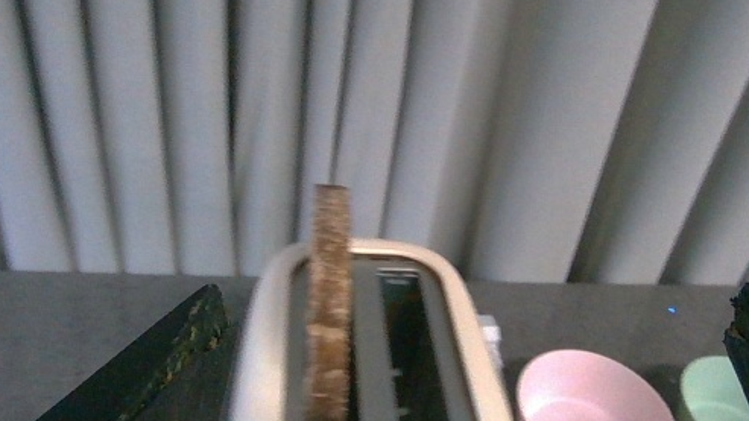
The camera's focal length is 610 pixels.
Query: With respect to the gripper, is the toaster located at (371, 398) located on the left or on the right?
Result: left
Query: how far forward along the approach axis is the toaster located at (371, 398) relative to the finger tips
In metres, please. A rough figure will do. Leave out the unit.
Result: 0.12
